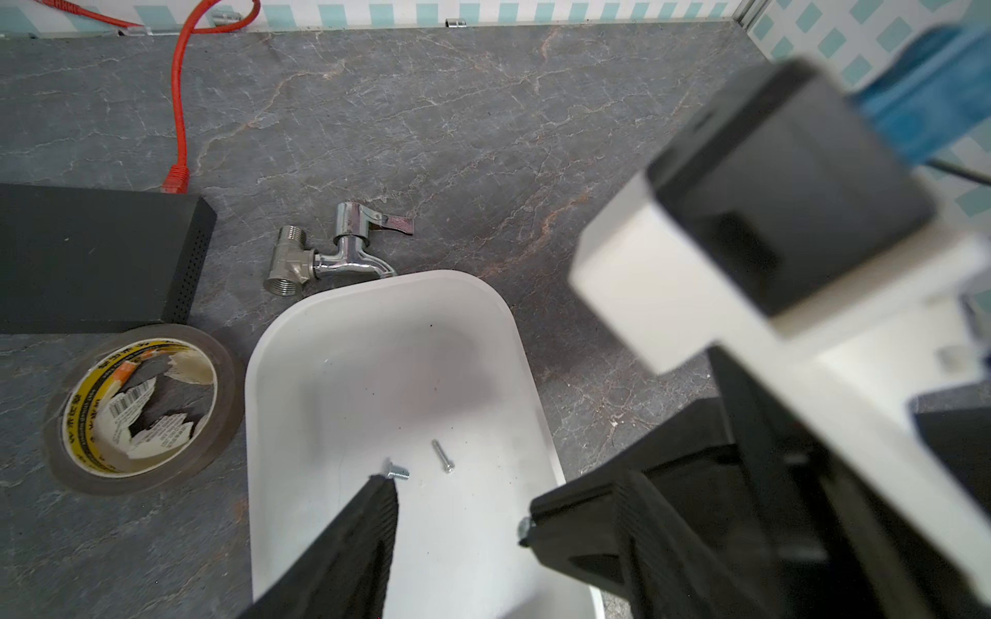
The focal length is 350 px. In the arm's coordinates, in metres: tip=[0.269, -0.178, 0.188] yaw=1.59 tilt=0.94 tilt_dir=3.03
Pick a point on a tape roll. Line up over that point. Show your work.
Tape roll: at (139, 406)
Spot straight below the gripper: (457, 487)
Error right in the image ≈ -0.205 m
Error up in the image ≈ 0.044 m
Image right, in the arm's axes = (cos(yaw), sin(yaw)) = (cos(1.59), sin(1.59)) = (-0.019, 1.000)
Image up, in the arm's axes = (-sin(yaw), cos(yaw)) = (-1.000, -0.019)
Move = error right × image right + error up × image up = -0.205 × (-0.019, 1.000) + 0.044 × (-1.000, -0.019) = (-0.040, -0.206) m
Goal = tip + move = (0.269, -0.178) + (-0.040, -0.206) = (0.229, -0.384) m
Distance to move = √((-0.040)² + (-0.206)²) = 0.210 m
Already lined up (within 0.02 m)? 0.210 ≥ 0.02, so no
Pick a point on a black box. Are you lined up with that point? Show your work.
Black box: at (97, 258)
Spot straight below the gripper: (457, 487)
Error right in the image ≈ -0.259 m
Error up in the image ≈ 0.136 m
Image right, in the arm's axes = (cos(yaw), sin(yaw)) = (cos(1.59), sin(1.59)) = (-0.019, 1.000)
Image up, in the arm's axes = (-sin(yaw), cos(yaw)) = (-1.000, -0.019)
Move = error right × image right + error up × image up = -0.259 × (-0.019, 1.000) + 0.136 × (-1.000, -0.019) = (-0.131, -0.262) m
Goal = tip + move = (0.269, -0.178) + (-0.131, -0.262) = (0.138, -0.440) m
Distance to move = √((-0.131)² + (-0.262)²) = 0.293 m
Lined up (within 0.02 m)? 0.293 ≥ 0.02, so no
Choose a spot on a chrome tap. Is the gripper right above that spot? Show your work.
Chrome tap: at (332, 258)
Spot straight below the gripper: (457, 487)
Error right in the image ≈ -0.110 m
Error up in the image ≈ 0.156 m
Image right, in the arm's axes = (cos(yaw), sin(yaw)) = (cos(1.59), sin(1.59)) = (-0.019, 1.000)
Image up, in the arm's axes = (-sin(yaw), cos(yaw)) = (-1.000, -0.019)
Move = error right × image right + error up × image up = -0.110 × (-0.019, 1.000) + 0.156 × (-1.000, -0.019) = (-0.154, -0.113) m
Goal = tip + move = (0.269, -0.178) + (-0.154, -0.113) = (0.115, -0.291) m
Distance to move = √((-0.154)² + (-0.113)²) = 0.191 m
Lined up (within 0.02 m)? 0.191 ≥ 0.02, so no
